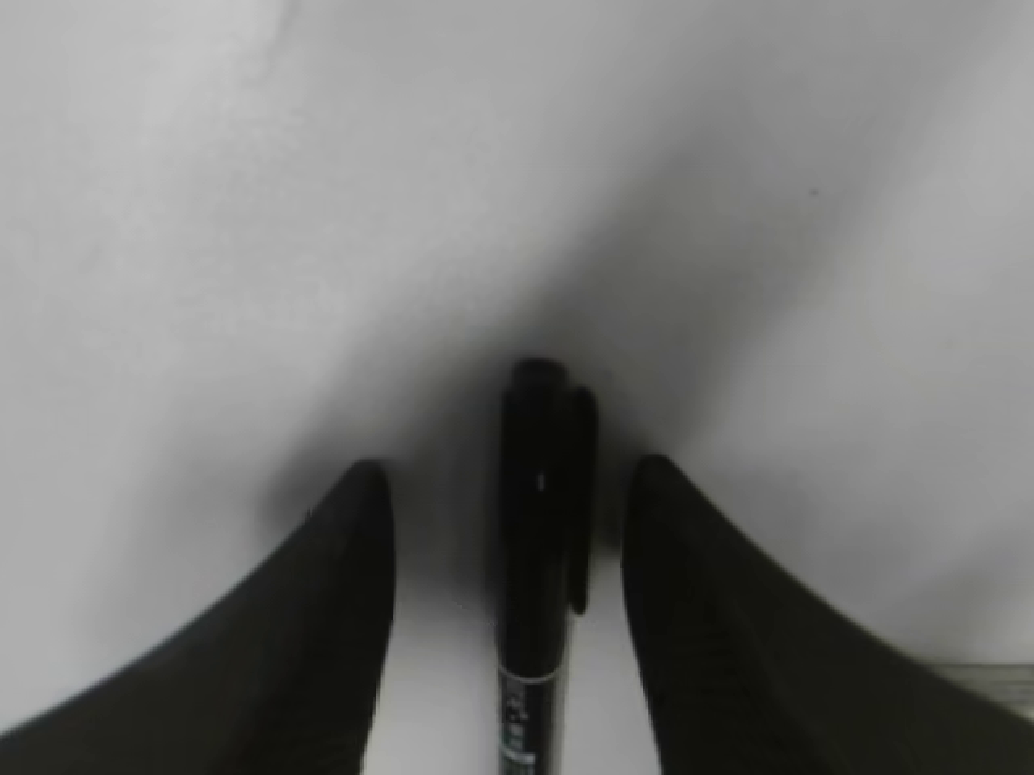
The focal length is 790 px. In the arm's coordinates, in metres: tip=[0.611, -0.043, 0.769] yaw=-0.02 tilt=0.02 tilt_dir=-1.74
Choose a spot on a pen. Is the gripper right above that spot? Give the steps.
Pen: at (537, 548)
Going straight down, the gripper lands at: (512, 524)
Offset right in the image ≈ 0.004 m
Offset up in the image ≈ 0.001 m
Image right, in the arm's axes = (cos(yaw), sin(yaw)) = (cos(-0.02), sin(-0.02)) = (1.000, -0.020)
Image up, in the arm's axes = (-sin(yaw), cos(yaw)) = (0.020, 1.000)
Move = offset right · image right + offset up · image up = 0.004 · (1.000, -0.020) + 0.001 · (0.020, 1.000) = (0.004, 0.001) m
Target = tip + move = (0.611, -0.043) + (0.004, 0.001) = (0.615, -0.042) m
Length of the move = √(0.004² + 0.001²) = 0.004 m
Lined up (within 0.02 m)? 0.004 < 0.02, so yes
